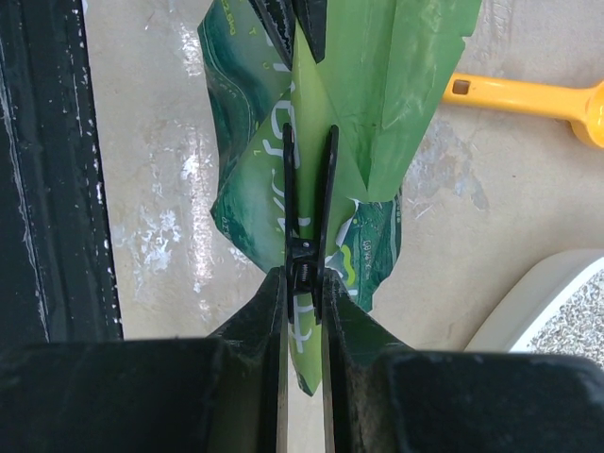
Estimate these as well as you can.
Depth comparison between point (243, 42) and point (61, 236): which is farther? Point (61, 236).
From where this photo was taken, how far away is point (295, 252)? 14.0 cm.
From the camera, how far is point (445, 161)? 32.5 cm.
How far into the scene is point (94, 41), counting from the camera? 28.7 cm.
